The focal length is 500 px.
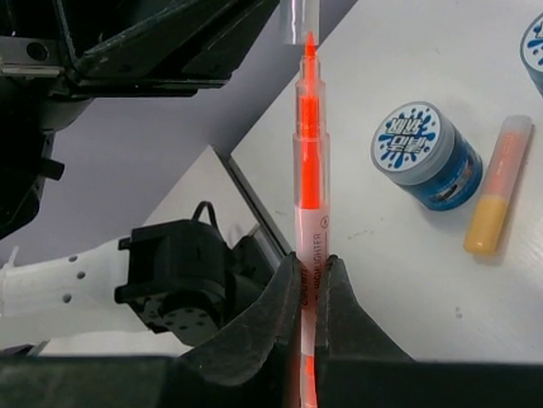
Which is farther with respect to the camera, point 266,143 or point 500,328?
point 266,143

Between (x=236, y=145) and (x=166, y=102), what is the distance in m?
0.11

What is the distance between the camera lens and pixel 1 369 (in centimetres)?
3.6

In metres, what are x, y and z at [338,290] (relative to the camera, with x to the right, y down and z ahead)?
(0.015, 0.020, 0.113)

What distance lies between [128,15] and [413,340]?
0.30m

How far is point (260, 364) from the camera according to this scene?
0.07 metres

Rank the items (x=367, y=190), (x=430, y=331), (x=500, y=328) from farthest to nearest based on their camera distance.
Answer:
(x=367, y=190), (x=430, y=331), (x=500, y=328)

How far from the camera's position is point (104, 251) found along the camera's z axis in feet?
1.34

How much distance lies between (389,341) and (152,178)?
2.127 feet

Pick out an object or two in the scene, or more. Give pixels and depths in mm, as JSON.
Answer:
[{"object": "pen", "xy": [308, 172], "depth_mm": 132}]

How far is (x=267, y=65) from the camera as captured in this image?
2.183ft

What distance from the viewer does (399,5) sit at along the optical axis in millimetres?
550

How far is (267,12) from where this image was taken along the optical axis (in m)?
0.14

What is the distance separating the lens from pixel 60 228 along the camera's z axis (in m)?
0.70

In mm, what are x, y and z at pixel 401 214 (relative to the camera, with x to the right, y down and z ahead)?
(114, 9, 425)

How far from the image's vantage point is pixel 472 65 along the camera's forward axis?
437mm

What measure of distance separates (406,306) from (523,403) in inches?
14.66

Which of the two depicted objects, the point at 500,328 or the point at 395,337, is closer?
the point at 500,328
